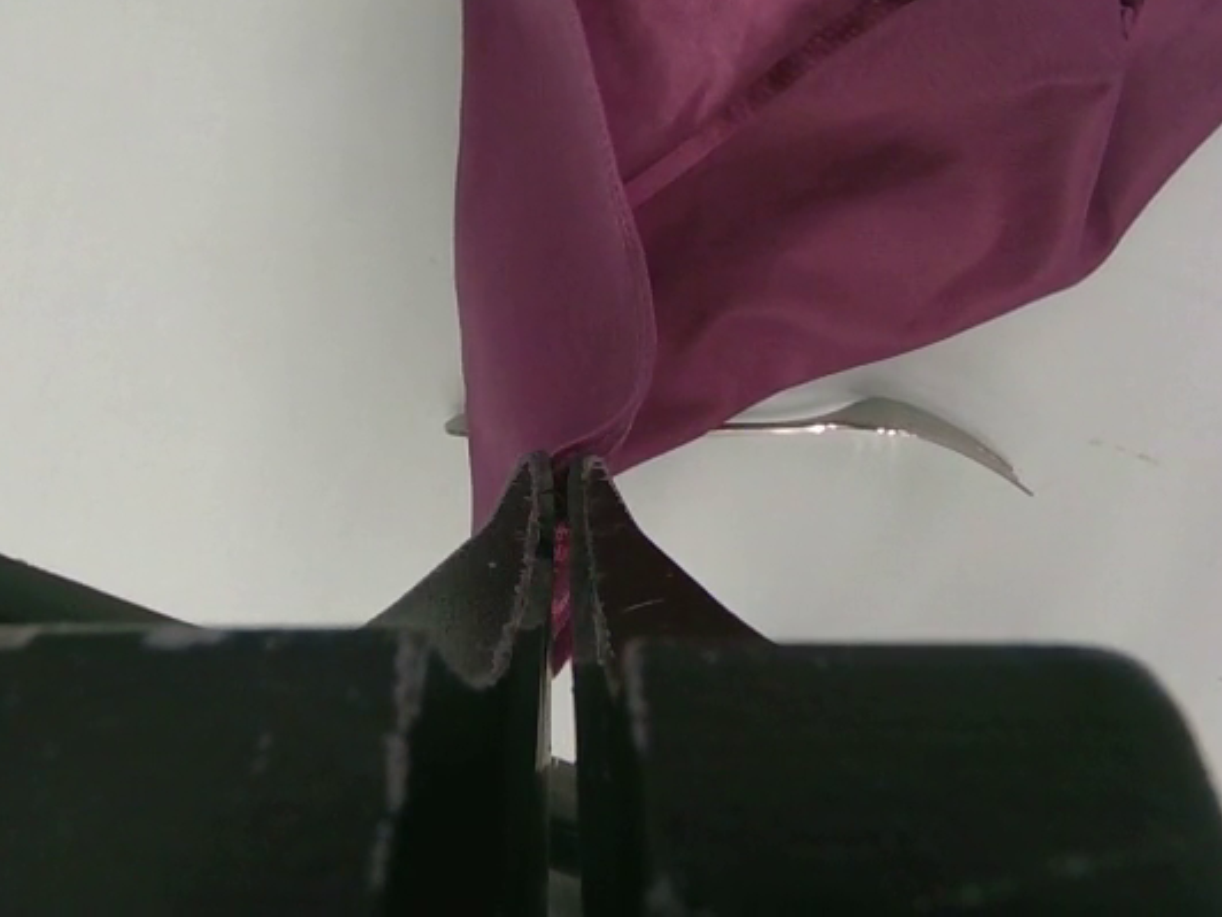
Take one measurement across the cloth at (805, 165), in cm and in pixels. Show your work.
Physical size ≈ 22.8 cm
Edges: (460, 165), (1179, 165)
Size in the image = 1179 − 460 = 719 px
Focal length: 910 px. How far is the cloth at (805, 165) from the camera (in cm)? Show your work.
Depth = focal length × physical size ÷ size in the image = 910 × 22.8 ÷ 719 = 28.9 cm
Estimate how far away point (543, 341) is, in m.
0.250
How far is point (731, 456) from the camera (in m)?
0.318
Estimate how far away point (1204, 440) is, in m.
0.304
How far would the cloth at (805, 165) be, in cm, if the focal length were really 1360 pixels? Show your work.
Depth = focal length × physical size ÷ size in the image = 1360 × 22.8 ÷ 719 = 43.1 cm
